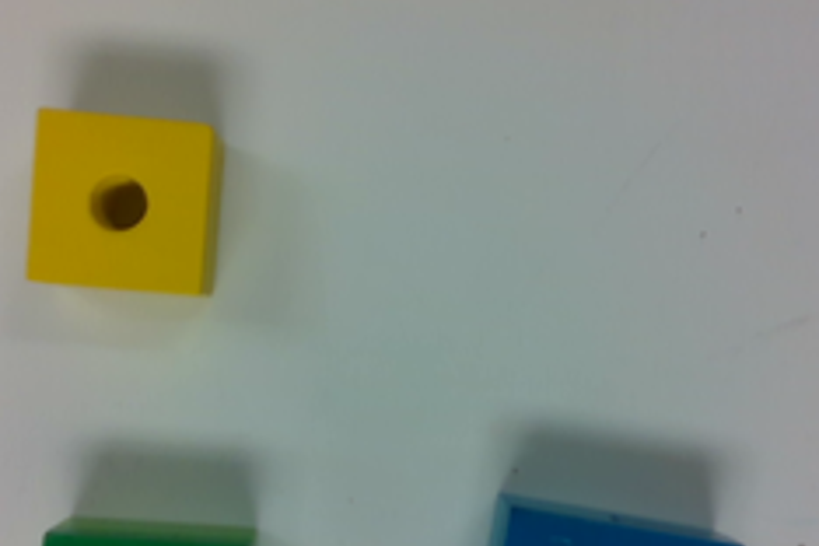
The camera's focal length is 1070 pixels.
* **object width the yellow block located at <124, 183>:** 5.1 centimetres
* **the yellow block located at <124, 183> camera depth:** 32.5 centimetres
